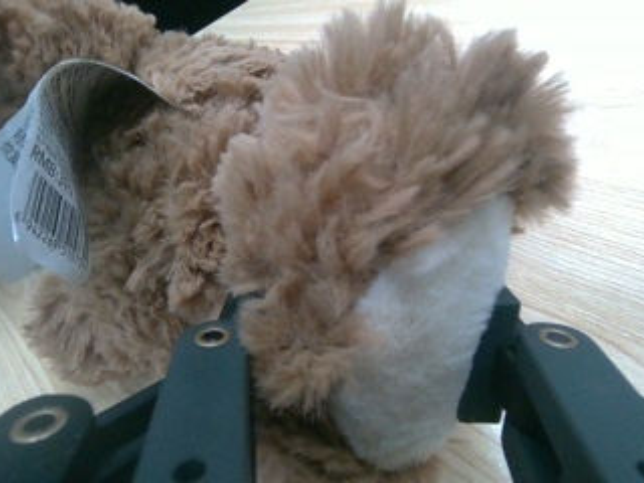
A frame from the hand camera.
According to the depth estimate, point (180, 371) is 6.5 cm from the camera.
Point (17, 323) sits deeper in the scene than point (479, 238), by 18.7 cm.
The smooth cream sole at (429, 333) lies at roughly 7.1 cm from the camera.
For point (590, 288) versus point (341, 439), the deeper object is point (590, 288).
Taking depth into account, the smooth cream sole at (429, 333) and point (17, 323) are 27.3 cm apart.
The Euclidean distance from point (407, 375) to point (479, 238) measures 2.5 cm.
